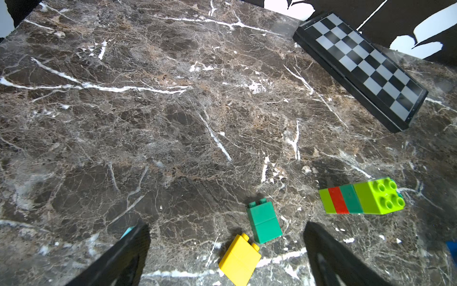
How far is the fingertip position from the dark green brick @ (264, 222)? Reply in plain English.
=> My estimate: 12.4 cm.
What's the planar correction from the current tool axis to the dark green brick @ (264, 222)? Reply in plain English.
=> Move 5.0 cm right and 8.8 cm down.
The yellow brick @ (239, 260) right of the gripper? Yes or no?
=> Yes.
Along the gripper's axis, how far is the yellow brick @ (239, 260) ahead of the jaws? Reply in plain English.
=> That'd be 4.0 cm.
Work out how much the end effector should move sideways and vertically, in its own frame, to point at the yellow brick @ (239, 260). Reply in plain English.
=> The gripper should go 1.7 cm right and 10.7 cm down.
